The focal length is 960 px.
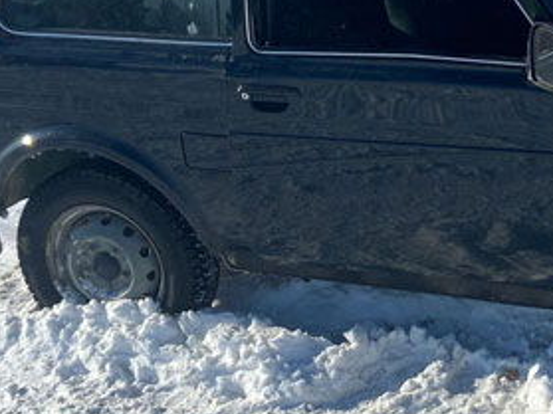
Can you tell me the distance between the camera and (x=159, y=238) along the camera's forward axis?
162 inches

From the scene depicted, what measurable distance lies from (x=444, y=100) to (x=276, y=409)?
1299 millimetres

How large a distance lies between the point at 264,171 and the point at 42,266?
1.24m

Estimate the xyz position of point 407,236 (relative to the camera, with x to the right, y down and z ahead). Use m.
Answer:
(0.49, 0.11, 3.61)

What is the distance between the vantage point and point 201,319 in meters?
4.11

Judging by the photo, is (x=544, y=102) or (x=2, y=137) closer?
(x=544, y=102)

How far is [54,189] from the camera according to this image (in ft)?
13.9

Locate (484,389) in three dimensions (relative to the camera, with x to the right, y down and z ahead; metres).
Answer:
(0.76, 0.67, 3.49)

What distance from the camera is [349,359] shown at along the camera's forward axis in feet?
12.3

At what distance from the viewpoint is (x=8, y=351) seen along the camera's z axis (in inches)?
167

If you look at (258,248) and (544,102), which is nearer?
(544,102)

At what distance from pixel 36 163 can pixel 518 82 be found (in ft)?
6.93

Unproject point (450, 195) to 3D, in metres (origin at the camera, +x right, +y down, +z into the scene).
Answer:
(0.63, -0.04, 3.45)

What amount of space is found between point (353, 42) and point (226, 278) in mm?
1565

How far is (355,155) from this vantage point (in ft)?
11.6

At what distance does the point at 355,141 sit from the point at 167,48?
0.82m

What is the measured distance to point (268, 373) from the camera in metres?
3.74

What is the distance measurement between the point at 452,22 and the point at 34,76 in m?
1.69

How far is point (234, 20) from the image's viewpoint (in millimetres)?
3605

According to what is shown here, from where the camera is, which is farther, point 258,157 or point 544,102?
point 258,157

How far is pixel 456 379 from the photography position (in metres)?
3.59
